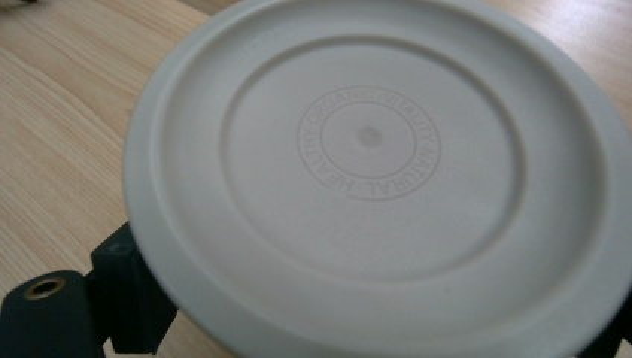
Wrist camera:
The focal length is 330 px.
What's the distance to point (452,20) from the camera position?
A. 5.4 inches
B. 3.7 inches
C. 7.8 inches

B. 3.7 inches

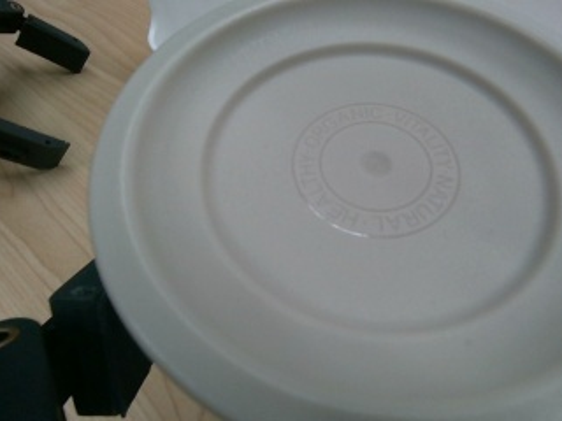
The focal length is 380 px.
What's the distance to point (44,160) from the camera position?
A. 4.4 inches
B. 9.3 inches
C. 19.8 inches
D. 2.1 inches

B. 9.3 inches

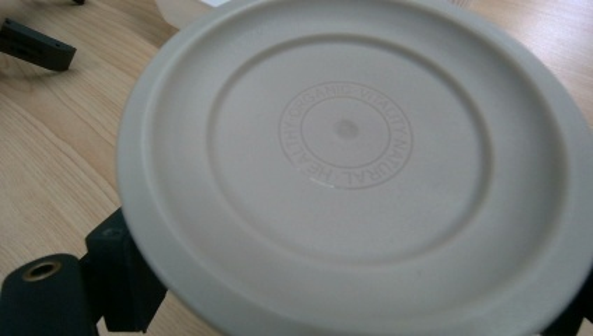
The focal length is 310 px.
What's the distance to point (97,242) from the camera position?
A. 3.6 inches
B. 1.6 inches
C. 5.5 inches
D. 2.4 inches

D. 2.4 inches

